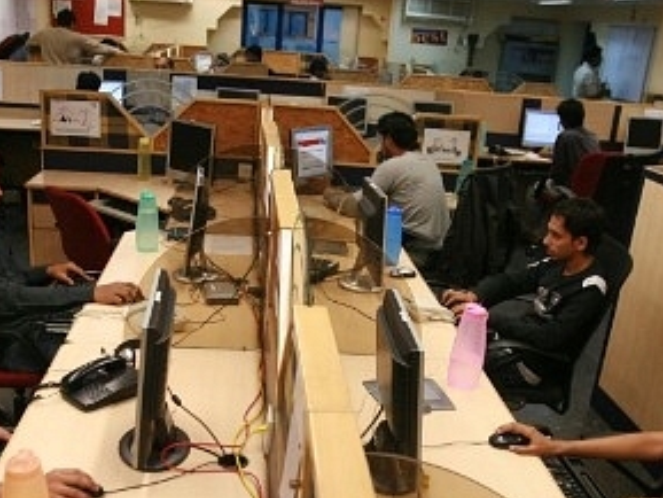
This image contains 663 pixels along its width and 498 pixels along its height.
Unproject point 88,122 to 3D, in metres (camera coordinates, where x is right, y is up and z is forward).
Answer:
(-1.53, 0.79, 4.97)

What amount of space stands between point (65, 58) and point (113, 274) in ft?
17.6

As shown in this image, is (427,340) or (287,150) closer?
(427,340)

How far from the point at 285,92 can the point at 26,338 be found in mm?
4758

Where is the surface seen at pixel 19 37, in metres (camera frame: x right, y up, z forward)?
(-3.28, 2.20, 8.32)

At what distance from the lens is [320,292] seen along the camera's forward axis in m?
2.86

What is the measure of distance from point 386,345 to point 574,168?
4.95 m

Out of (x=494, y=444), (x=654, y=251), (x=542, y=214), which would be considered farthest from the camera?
(x=542, y=214)

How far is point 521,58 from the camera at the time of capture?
47.3ft

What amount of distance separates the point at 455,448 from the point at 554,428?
1.88m

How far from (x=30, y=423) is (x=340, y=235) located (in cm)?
193

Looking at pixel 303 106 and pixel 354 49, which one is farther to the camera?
pixel 354 49

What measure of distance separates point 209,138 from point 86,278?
1.49 metres

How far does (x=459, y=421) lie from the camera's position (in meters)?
2.13

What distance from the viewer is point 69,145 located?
4972 mm

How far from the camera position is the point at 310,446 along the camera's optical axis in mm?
899

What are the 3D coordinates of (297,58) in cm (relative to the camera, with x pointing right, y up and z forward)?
(-43, 230, 982)

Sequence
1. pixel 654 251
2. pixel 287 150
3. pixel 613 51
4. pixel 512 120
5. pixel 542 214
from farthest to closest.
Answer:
pixel 613 51 > pixel 512 120 > pixel 542 214 > pixel 287 150 > pixel 654 251

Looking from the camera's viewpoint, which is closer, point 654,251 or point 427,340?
point 427,340

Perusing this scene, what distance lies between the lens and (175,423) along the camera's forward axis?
1965mm

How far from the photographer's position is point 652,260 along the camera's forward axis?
11.4 feet

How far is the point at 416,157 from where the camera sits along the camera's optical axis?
4.17 meters

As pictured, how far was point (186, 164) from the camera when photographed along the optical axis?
4726mm
